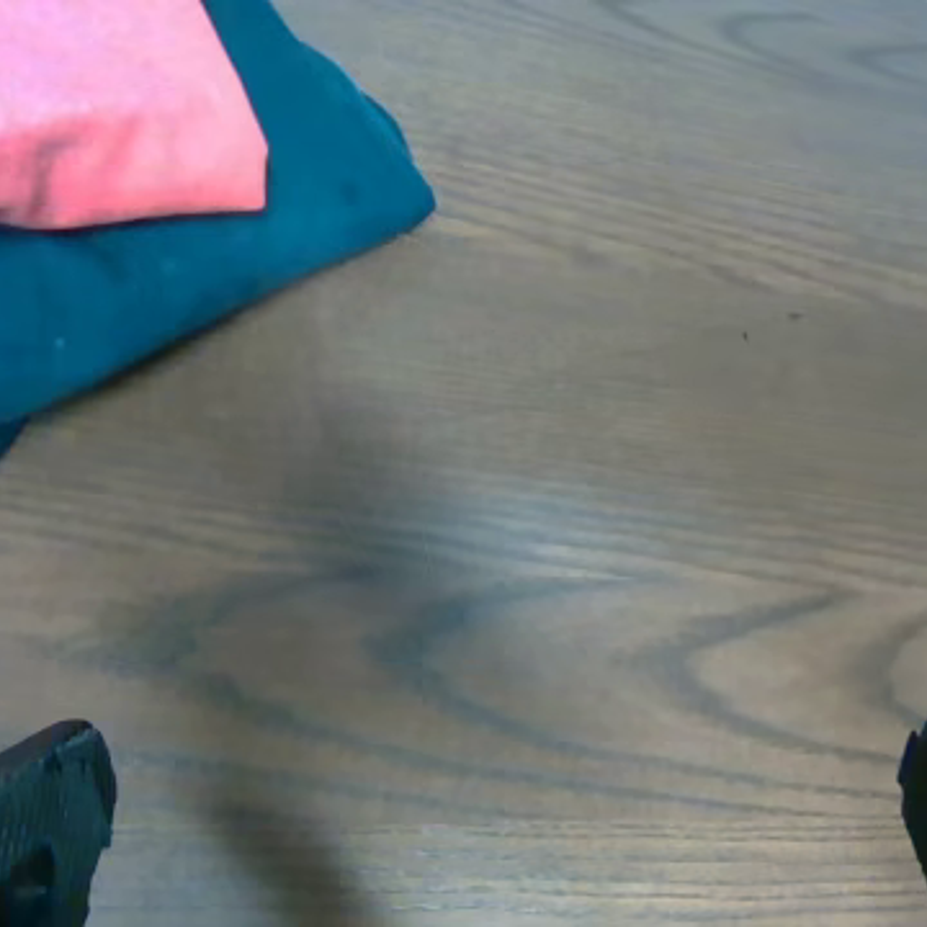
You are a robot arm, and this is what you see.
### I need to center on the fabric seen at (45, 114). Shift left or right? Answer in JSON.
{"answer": "left"}

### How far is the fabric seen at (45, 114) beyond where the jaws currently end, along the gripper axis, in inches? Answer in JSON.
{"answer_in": 8.5}

